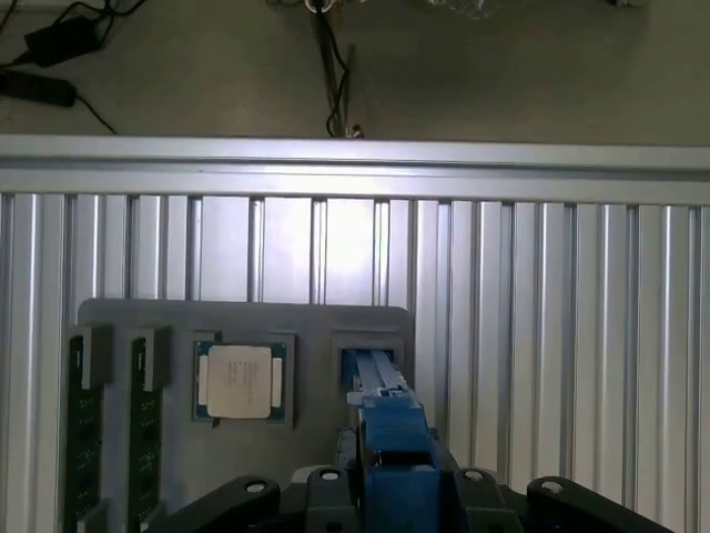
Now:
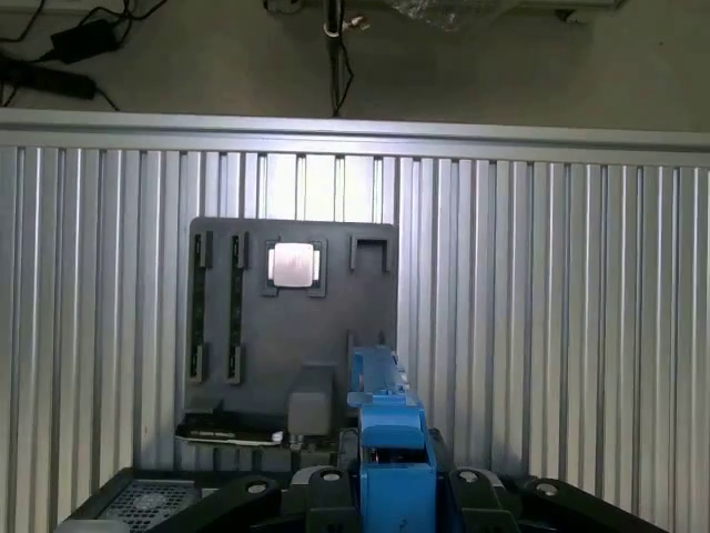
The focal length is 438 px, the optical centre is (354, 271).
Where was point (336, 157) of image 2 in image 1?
[314, 199]
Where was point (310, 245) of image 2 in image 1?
[266, 350]
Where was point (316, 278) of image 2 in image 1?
[277, 404]
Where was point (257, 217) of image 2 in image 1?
[190, 297]
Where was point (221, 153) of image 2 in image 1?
[133, 195]
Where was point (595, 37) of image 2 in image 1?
[650, 21]
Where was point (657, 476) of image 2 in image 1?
out of view
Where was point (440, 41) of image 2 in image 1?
[466, 32]
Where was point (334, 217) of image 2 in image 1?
[311, 293]
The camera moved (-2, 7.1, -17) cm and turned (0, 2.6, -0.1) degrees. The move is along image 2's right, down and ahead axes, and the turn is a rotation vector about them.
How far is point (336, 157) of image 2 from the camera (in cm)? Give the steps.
In image 1: (314, 199)
Lens distortion: small
Corrected for the turn = (314, 199) rotated by (0, -2.6, 0.1) degrees = (294, 199)
Disparity in x = 294 − 336 = -42 px
Pixels from centre = 294 − 354 = -60 px
Depth = (focal length × move right − pixels from centre × move ahead) / disparity = (438 × (-2) − (-60) × (-17)) / (-42) = (-876 − 1020) / (-42) = -1896 / (-42) = 45.1 cm
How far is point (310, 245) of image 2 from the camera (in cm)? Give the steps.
In image 1: (266, 350)
Lens distortion: small
Corrected for the turn = (266, 350) rotated by (0, -2.6, 0.1) degrees = (245, 351)
Disparity in y = 351 − 245 = 106 px
Pixels from centre = 351 − 271 = 80 px
Depth = (focal length × move down − pixels from centre × move ahead) / disparity = (438 × 7.1 − 80 × (-17)) / 106 = (3109.8 − (-1360)) / 106 = 4469.8 / 106 = 42.2 cm
